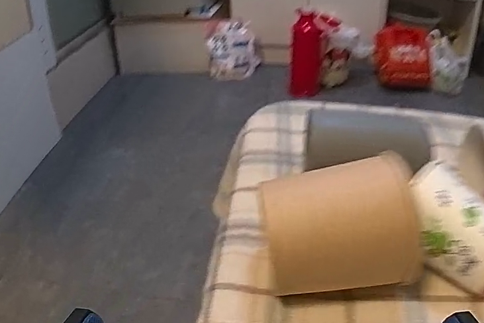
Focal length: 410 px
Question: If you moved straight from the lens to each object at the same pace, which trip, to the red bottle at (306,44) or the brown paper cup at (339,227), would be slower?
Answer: The red bottle.

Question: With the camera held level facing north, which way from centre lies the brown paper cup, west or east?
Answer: East.

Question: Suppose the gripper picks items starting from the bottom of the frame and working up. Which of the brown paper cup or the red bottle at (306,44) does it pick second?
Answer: The red bottle.

